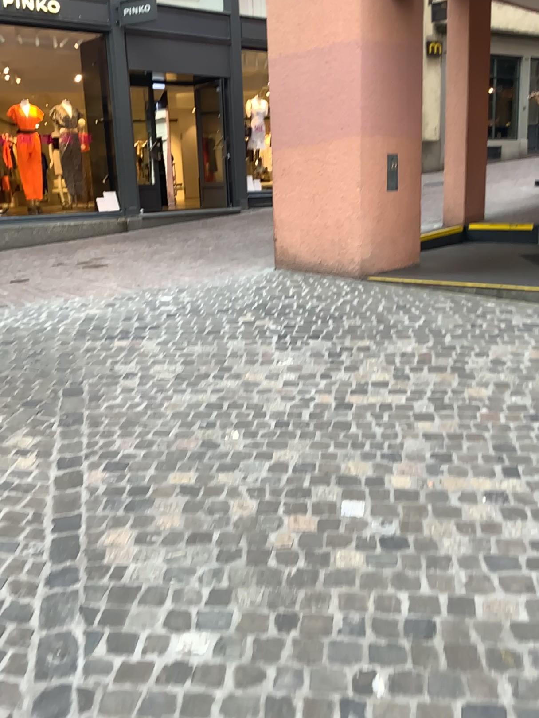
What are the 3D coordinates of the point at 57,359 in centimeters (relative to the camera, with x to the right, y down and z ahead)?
(-130, 0, 430)

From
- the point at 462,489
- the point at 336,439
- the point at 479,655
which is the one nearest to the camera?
the point at 479,655

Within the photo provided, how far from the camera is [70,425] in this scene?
3398 millimetres

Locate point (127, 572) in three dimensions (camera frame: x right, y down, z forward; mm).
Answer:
(-471, 706, 2345)

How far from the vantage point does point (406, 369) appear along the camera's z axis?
3854 mm

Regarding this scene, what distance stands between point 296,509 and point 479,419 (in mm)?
1095

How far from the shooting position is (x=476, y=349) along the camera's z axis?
4.08 metres

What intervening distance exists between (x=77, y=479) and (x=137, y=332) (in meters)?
1.92

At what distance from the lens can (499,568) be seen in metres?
2.23

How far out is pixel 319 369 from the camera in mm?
3911

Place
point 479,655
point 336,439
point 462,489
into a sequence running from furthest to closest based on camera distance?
point 336,439, point 462,489, point 479,655

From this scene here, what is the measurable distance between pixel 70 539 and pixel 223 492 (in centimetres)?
59

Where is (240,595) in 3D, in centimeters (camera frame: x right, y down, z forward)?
(-9, 73, 220)

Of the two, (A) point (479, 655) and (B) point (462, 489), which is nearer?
(A) point (479, 655)

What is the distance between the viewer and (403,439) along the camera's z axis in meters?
3.10

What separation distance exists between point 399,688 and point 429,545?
621mm

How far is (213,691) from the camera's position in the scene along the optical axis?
1845mm

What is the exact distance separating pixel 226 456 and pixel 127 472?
425 mm

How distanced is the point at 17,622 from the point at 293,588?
0.84 meters

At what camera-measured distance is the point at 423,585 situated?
7.16 feet

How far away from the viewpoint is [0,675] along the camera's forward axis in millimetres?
1939

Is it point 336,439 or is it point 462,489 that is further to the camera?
point 336,439
